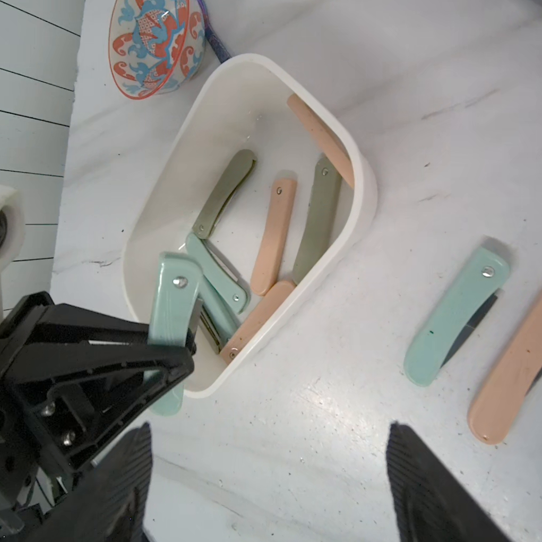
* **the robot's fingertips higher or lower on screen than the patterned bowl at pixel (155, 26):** lower
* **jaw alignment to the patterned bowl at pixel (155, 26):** left: 122 millimetres, up: 111 millimetres
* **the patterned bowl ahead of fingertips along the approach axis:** 376 millimetres
